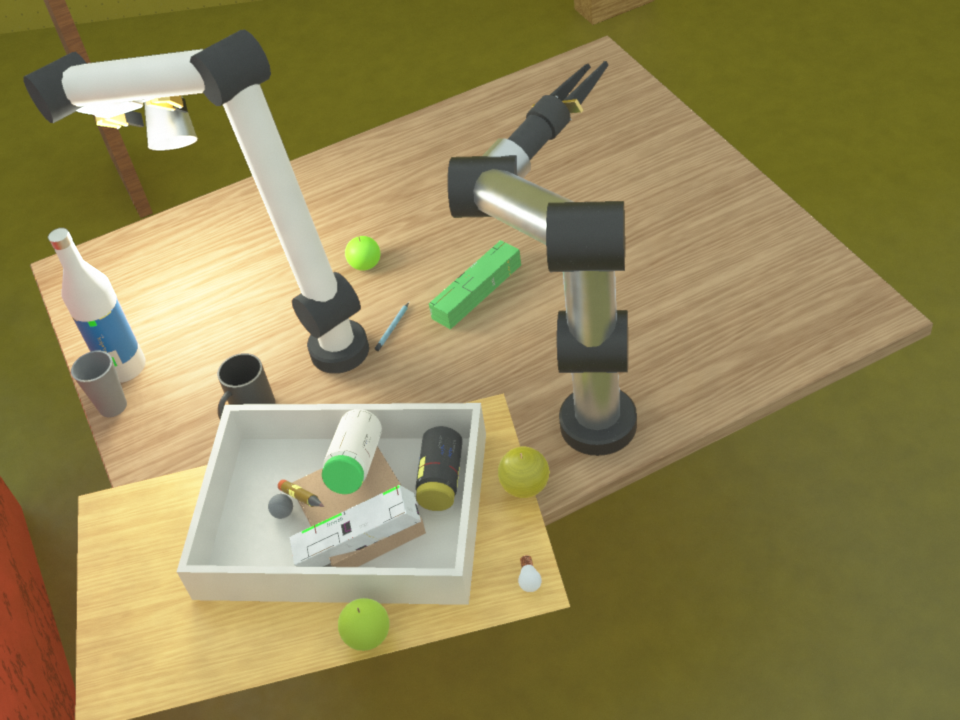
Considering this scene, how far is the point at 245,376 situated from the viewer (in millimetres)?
1950

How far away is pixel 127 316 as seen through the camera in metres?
2.131

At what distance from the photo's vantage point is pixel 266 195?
5.810 ft

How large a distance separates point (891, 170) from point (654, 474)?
3.735ft

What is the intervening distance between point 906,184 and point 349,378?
1.734 meters

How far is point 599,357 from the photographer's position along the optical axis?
5.465ft

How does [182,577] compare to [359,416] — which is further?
[359,416]

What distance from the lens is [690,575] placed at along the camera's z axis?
2.352 m

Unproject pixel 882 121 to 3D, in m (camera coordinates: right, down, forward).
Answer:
(1.073, -0.636, 3.205)

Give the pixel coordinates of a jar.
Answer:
(438,468)

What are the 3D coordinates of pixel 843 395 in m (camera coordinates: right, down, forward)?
(0.788, 0.077, 2.606)

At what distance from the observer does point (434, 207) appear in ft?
7.334

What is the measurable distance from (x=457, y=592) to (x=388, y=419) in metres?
0.319

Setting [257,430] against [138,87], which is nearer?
[138,87]

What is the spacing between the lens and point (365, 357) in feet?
6.532

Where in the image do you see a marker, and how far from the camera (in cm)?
(299, 493), 173.2 cm

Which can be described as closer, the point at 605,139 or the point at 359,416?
the point at 359,416

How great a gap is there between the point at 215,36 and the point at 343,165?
1.743 metres

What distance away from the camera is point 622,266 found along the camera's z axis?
152.6 cm
